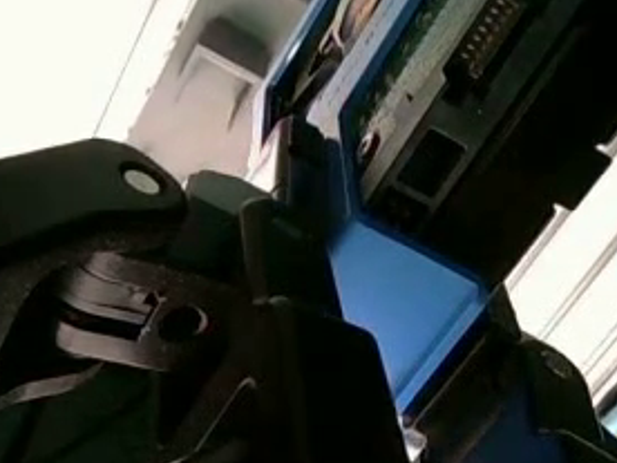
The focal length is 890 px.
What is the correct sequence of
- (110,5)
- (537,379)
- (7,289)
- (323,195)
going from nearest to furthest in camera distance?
(7,289) < (537,379) < (323,195) < (110,5)

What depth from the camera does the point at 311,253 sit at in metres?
0.116

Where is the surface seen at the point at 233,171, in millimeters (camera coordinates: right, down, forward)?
(-42, -33, 498)

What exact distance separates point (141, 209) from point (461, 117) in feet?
0.170

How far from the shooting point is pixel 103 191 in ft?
0.340

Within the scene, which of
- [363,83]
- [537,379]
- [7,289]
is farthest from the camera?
[363,83]

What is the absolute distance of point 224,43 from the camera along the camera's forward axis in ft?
1.468

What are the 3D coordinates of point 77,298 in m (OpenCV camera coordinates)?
(-0.028, 0.008, 0.106)

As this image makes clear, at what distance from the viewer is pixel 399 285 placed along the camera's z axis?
133mm

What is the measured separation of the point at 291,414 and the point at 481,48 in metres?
0.071

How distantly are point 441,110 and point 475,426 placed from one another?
0.047 m

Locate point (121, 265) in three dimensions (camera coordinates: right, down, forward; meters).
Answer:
(-0.022, 0.004, 0.106)

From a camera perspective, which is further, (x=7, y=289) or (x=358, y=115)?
(x=358, y=115)

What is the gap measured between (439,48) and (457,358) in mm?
48

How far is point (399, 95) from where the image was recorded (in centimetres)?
14.8

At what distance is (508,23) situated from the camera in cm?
12.8

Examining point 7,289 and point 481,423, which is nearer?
point 7,289

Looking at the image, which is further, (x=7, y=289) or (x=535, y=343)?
(x=535, y=343)

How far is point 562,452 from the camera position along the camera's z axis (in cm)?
10.3

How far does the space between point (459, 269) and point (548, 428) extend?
3.1 centimetres

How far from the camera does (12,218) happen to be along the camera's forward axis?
0.093 meters

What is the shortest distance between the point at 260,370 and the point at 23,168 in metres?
0.036

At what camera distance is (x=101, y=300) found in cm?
10.7
